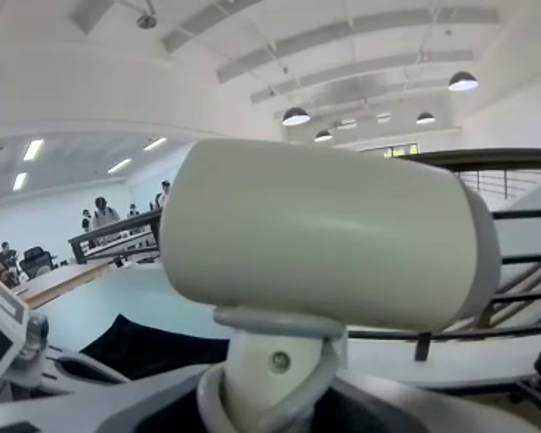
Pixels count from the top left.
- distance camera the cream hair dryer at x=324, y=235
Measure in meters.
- The cream hair dryer at x=324, y=235 sits about 0.065 m away.
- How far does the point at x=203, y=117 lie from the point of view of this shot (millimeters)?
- Estimated at 4360 mm.
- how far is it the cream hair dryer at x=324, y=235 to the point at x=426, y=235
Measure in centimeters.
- About 3.5 cm.
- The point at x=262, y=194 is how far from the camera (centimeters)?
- It's 6.9 cm away.
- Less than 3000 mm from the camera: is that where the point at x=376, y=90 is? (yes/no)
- no
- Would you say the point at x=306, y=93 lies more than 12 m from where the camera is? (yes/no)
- no
